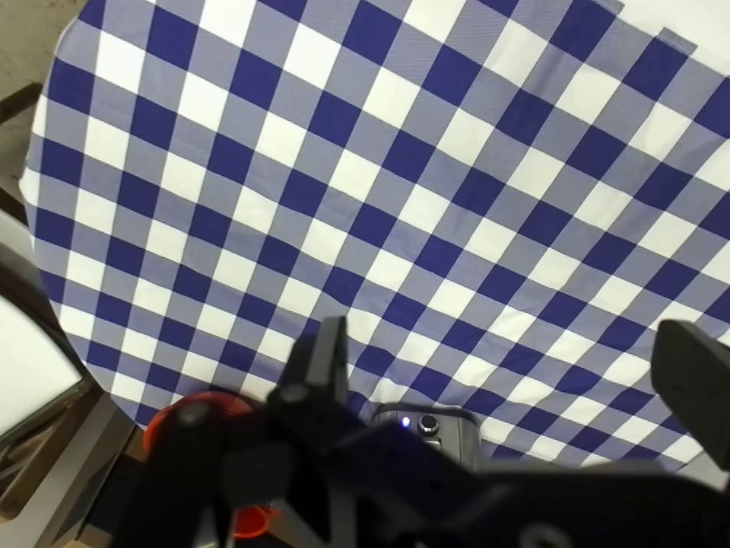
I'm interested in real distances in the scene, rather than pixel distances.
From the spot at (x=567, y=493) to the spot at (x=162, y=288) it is 65.4 cm.
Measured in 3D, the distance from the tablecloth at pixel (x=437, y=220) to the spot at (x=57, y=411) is 88.0 cm.
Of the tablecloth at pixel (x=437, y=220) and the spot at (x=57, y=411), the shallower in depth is the tablecloth at pixel (x=437, y=220).
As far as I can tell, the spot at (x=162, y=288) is 68.2 cm from the camera.
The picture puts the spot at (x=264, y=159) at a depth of 57.3 cm.
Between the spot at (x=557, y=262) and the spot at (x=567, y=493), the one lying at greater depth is the spot at (x=557, y=262).
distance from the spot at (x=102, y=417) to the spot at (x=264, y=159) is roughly 116.4 cm
